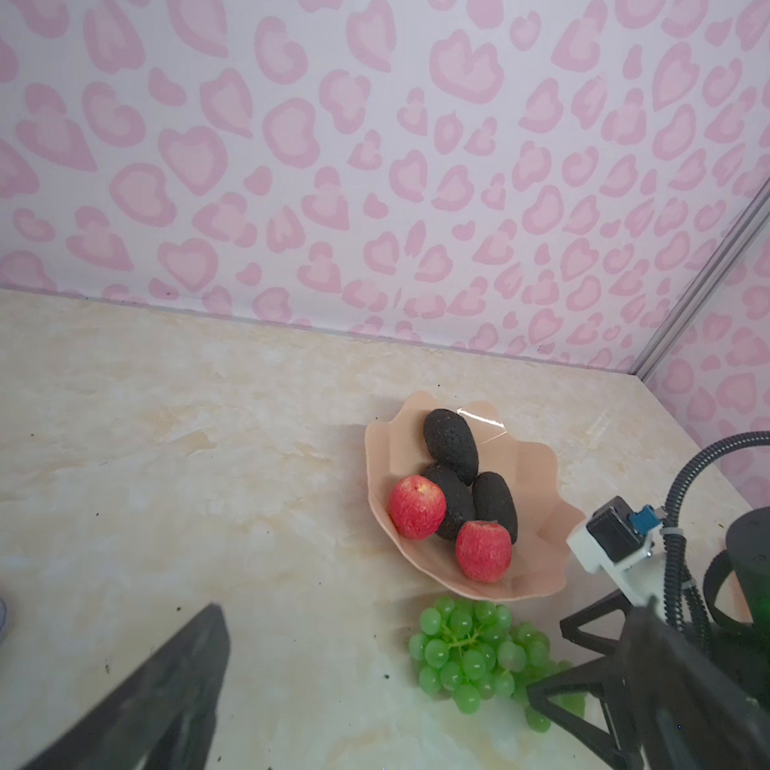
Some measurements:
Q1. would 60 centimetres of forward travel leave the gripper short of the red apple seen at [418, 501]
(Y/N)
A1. N

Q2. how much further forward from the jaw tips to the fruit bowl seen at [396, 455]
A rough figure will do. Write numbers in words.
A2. thirty-four centimetres

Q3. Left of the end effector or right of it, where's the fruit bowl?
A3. left

